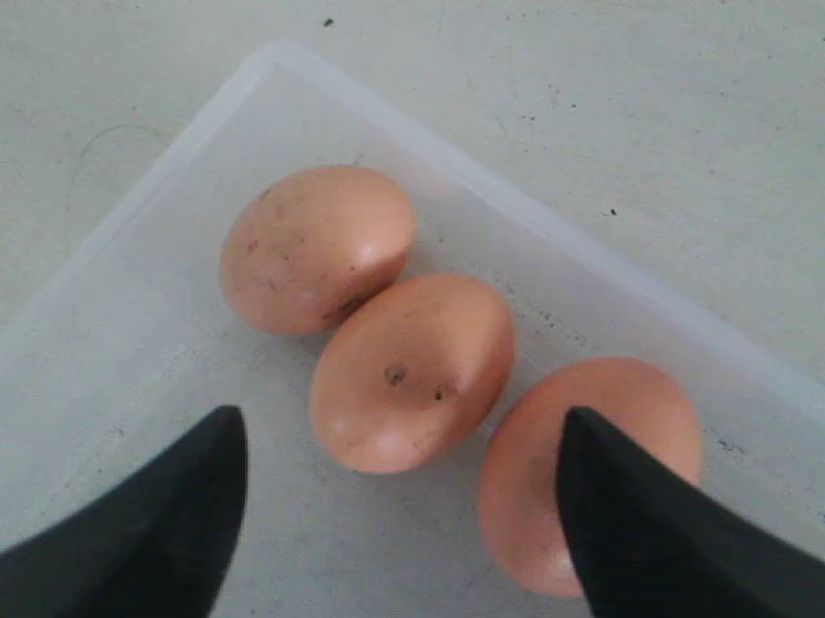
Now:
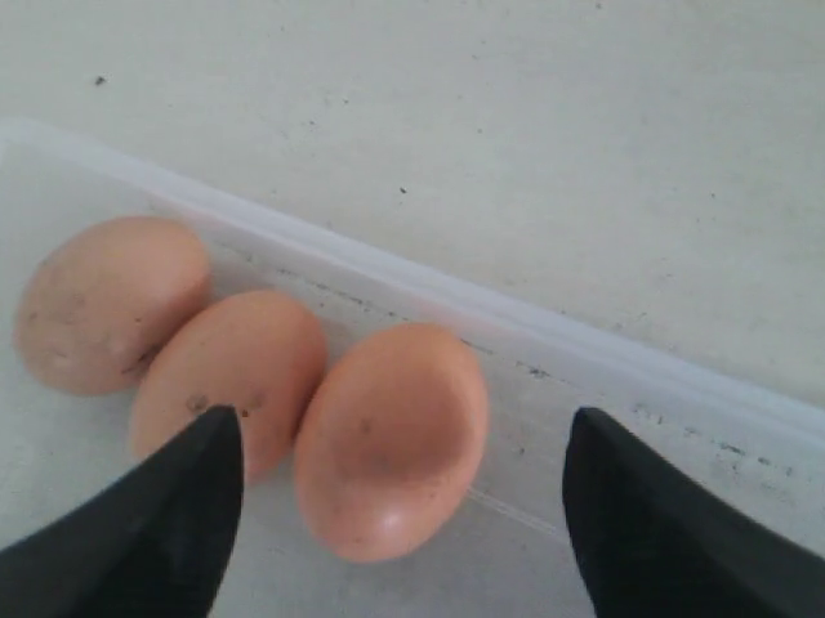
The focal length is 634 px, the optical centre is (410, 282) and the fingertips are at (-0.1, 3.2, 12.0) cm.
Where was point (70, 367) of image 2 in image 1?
[277, 302]
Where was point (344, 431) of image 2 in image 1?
[545, 451]
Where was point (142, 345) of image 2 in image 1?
[347, 294]
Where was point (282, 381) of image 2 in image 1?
[479, 373]
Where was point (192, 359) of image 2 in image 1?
[395, 324]
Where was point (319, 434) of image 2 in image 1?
[519, 446]
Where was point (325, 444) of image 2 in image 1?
[525, 460]
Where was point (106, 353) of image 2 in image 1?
[312, 295]
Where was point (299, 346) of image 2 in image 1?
[501, 343]
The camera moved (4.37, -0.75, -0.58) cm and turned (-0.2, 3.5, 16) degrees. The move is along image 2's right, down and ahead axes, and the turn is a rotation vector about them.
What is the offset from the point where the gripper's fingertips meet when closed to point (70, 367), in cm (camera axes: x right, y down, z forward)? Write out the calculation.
In image 1: (277, 302)
Lens distortion: small
Corrected for the turn = (277, 302) rotated by (0.2, -3.5, -16) degrees = (247, 342)
Disparity in x = 247 - 70 = 177 px
Pixels from centre = 247 - 410 = -163 px
Depth = (focal length × move right - pixels from centre × move ahead) / disparity = (634 × 4.37 - (-163) × (-0.58)) / 177 = (2770.58 - 94.54) / 177 = 2676.04 / 177 = 15.1 cm
Right of the camera = (x - centre x) × depth / focal length = (70 - 410) × 15.1 / 634 = -8.1 cm
Down from the camera = (y - centre y) × depth / focal length = (367 - 282) × 15.1 / 634 = 2.0 cm
From the fingertips = (right, down, depth) - fingertips = (-8.1, 2.0, 15.1) - (-0.1, 3.2, 12.0) = (-8.0, -1.2, 3.1) cm
Would the fingertips close on that exact spot? no
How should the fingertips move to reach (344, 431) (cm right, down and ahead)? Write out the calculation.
In image 1: (545, 451)
Lens distortion: small
Corrected for the turn = (545, 451) rotated by (0.2, -3.5, -16) degrees = (546, 409)
Disparity in x = 546 - 344 = 202 px
Pixels from centre = 546 - 410 = 136 px
Depth = (focal length × move right - pixels from centre × move ahead) / disparity = (634 × 4.37 - 136 × (-0.58)) / 202 = (2770.58 - (-78.88)) / 202 = 2849.46 / 202 = 14.1 cm
Right of the camera = (x - centre x) × depth / focal length = (344 - 410) × 14.1 / 634 = -1.5 cm
Down from the camera = (y - centre y) × depth / focal length = (431 - 282) × 14.1 / 634 = 3.3 cm
From the fingertips = (right, down, depth) - fingertips = (-1.5, 3.3, 14.1) - (-0.1, 3.2, 12.0) = (-1.4, 0.1, 2.1) cm
Would the fingertips close on that exact spot? no
